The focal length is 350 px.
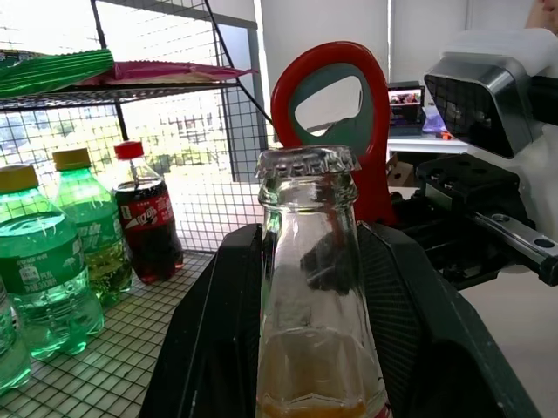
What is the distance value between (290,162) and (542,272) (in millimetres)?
98

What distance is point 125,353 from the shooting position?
0.293 meters

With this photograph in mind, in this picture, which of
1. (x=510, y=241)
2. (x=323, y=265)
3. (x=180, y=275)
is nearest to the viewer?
(x=323, y=265)

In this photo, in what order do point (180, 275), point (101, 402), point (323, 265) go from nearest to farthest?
point (323, 265)
point (101, 402)
point (180, 275)

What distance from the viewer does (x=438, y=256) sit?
149 mm

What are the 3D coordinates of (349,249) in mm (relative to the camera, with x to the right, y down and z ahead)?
(19, 11, 95)

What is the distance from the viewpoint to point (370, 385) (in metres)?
0.095

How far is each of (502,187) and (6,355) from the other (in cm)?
33.2

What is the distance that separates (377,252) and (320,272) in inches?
0.64

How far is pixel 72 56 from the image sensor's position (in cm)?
18.5

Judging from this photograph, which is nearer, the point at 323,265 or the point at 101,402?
the point at 323,265

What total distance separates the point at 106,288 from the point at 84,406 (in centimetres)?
13.0

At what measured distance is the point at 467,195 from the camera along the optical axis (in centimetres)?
14.3

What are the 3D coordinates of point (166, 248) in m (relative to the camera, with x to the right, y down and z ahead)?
(-0.136, 0.046, 0.412)

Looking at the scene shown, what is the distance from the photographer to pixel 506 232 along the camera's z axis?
0.133 m

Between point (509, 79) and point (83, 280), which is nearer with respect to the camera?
point (509, 79)

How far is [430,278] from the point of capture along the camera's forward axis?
0.068 m

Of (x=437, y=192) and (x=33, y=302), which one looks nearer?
(x=437, y=192)

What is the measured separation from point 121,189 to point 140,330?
0.505 ft

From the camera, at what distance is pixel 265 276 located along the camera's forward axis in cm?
9.8

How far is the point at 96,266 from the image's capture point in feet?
1.117

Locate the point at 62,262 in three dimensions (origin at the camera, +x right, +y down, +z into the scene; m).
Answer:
(-0.174, 0.042, 0.272)

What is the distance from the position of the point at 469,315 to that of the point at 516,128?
0.337ft
